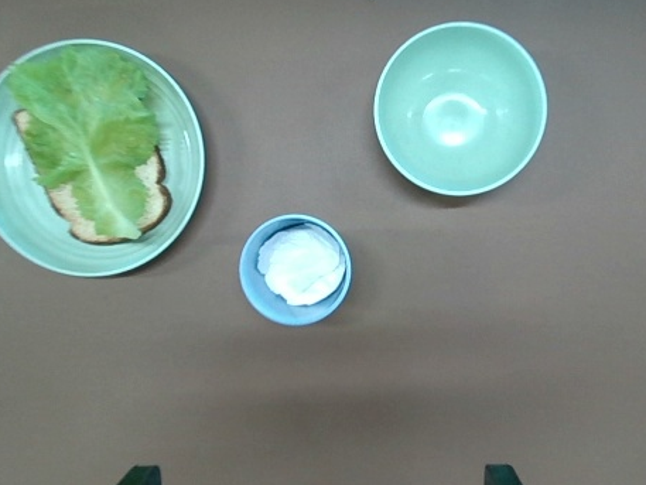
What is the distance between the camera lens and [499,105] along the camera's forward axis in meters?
0.458

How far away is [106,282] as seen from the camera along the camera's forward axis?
0.506 m

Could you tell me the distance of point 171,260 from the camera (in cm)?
50.2

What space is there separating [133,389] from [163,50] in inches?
12.04

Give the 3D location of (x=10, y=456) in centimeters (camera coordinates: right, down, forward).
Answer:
(-28.9, 19.9, 51.5)

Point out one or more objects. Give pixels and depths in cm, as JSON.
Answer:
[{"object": "blue cup", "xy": [294, 270], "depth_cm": 44.5}, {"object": "green bowl", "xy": [460, 108], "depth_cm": 47.0}]

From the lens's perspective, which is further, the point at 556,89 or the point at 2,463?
the point at 2,463

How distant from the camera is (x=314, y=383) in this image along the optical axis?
1.617 feet

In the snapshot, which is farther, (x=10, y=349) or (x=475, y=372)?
(x=10, y=349)

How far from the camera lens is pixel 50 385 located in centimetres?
51.1

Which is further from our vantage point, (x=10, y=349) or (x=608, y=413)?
(x=10, y=349)

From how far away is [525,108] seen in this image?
44.0 cm

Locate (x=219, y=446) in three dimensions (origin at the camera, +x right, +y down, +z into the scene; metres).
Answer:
(-0.094, 0.187, 0.500)

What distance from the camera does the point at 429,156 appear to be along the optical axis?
471mm

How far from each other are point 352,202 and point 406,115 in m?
0.088

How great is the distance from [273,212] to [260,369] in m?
0.142

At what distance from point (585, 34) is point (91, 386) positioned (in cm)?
54.4

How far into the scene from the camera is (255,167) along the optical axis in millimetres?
496
